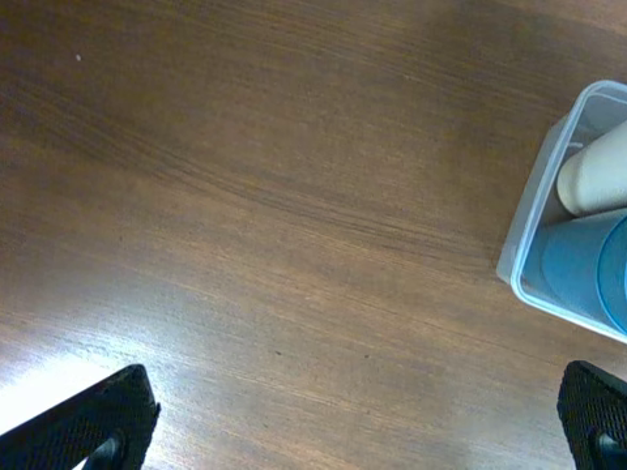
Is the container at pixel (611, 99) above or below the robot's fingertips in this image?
Above
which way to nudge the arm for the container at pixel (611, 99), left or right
Right
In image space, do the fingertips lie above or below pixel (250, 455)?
Above
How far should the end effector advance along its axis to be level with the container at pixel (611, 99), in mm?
Around 270 millimetres
